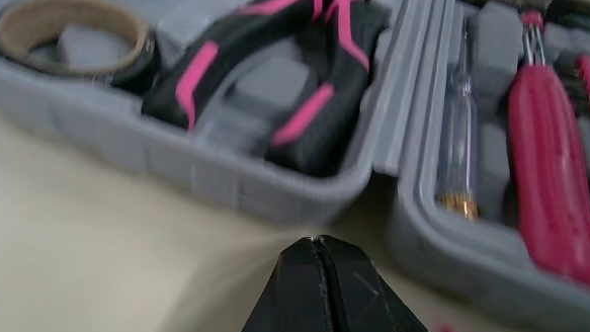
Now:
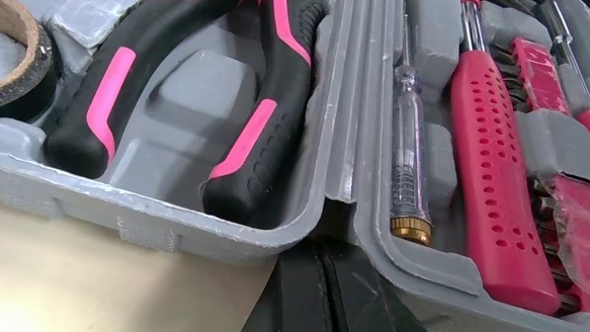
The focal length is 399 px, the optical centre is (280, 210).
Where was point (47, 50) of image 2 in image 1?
[150, 48]
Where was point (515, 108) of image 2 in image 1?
[579, 116]
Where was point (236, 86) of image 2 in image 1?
[300, 84]
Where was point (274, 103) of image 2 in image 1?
[333, 90]
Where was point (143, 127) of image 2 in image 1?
[219, 112]
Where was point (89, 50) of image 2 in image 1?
[181, 51]
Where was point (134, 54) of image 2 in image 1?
[217, 46]
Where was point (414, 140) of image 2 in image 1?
[466, 134]
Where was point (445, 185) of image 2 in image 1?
[498, 177]
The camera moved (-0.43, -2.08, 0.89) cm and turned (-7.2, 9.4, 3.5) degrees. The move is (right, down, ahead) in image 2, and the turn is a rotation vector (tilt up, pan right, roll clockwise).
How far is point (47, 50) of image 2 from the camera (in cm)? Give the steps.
In image 1: (150, 48)
Lens distortion: small
Corrected for the turn = (150, 48) rotated by (7.2, -9.4, -3.5) degrees = (48, -18)
Shift in y = -18 - 50 = -68 px
Pixels from centre = -18 - 210 = -228 px
Depth = (focal length * move down - pixels from centre * move ahead) / shift = (399 * (-2.08) - (-228) * 0.89) / (-68) = (-829.92 - (-202.92)) / (-68) = -627 / (-68) = 9.2 cm
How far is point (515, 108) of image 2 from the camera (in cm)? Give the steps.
In image 1: (579, 116)
Lens distortion: small
Corrected for the turn = (579, 116) rotated by (7.2, -9.4, -3.5) degrees = (489, 58)
Shift in y = 58 - 108 = -50 px
Pixels from centre = 58 - 210 = -152 px
Depth = (focal length * move down - pixels from centre * move ahead) / shift = (399 * (-2.08) - (-152) * 0.89) / (-50) = (-829.92 - (-135.28)) / (-50) = -694.64 / (-50) = 13.9 cm
